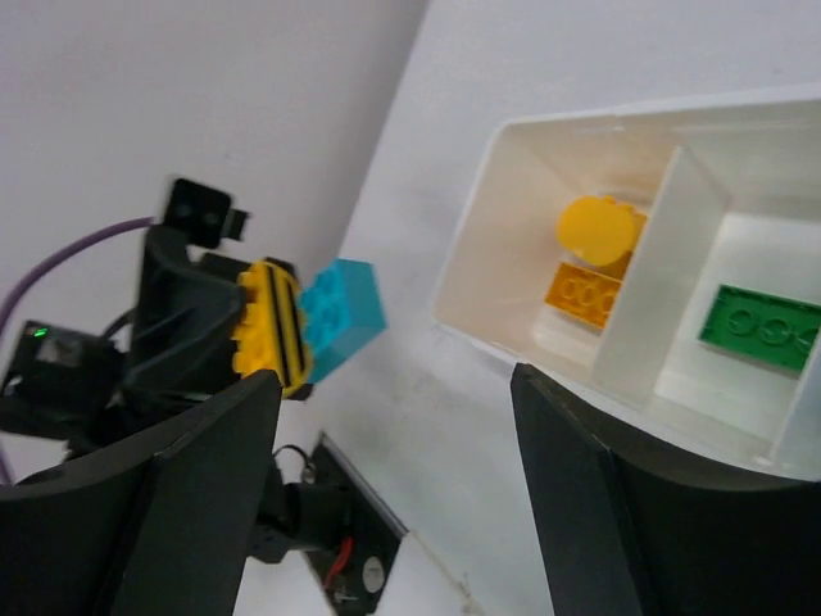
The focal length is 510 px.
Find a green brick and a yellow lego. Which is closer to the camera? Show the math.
Green brick: at (760, 326), depth ≈ 24.2 cm
Yellow lego: at (270, 330), depth ≈ 21.2 cm
Comparison: 21.2 < 24.2
Answer: yellow lego
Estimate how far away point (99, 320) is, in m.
0.633
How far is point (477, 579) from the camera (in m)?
0.364
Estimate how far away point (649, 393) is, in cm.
28.8
